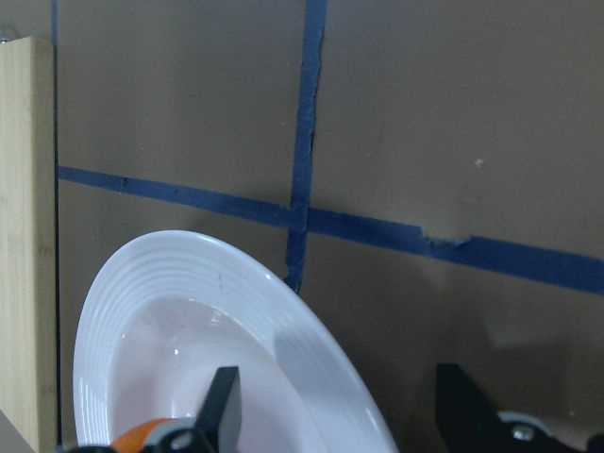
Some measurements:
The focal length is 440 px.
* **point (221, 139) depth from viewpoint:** 8in
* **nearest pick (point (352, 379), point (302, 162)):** point (352, 379)
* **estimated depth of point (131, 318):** 9in
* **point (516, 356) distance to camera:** 5in
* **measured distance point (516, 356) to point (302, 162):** 4in
